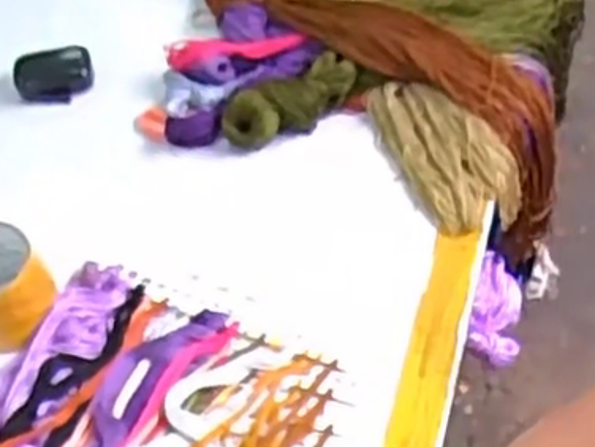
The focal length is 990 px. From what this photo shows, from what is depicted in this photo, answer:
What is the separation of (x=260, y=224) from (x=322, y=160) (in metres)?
0.10

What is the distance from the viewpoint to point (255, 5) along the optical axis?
1030 mm

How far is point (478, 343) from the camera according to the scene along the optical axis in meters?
1.28

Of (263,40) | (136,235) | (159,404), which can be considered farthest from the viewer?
(263,40)

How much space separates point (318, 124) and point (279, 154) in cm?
4.9

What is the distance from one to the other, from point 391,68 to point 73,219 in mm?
333

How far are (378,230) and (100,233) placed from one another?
25.3 cm

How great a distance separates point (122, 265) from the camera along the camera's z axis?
89.5 centimetres

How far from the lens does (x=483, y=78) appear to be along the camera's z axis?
95.1 centimetres

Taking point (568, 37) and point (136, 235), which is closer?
point (136, 235)

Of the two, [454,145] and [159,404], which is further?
[454,145]

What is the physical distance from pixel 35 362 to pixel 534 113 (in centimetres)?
51.7

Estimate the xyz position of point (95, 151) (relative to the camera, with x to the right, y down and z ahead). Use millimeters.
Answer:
(-198, -71, 1004)

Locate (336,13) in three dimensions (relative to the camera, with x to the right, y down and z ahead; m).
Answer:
(0.039, -0.206, 0.986)

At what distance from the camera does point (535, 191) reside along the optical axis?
99.0cm

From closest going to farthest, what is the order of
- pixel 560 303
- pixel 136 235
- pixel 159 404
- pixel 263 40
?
1. pixel 159 404
2. pixel 136 235
3. pixel 263 40
4. pixel 560 303

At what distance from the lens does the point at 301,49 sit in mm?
1001

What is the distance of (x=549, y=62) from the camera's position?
3.390ft

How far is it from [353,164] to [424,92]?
97mm

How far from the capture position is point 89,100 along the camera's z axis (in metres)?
1.06

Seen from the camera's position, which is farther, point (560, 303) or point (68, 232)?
point (560, 303)

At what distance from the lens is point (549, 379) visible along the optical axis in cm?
150.3

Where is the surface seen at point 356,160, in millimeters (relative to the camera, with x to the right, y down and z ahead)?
(58, -60, 958)
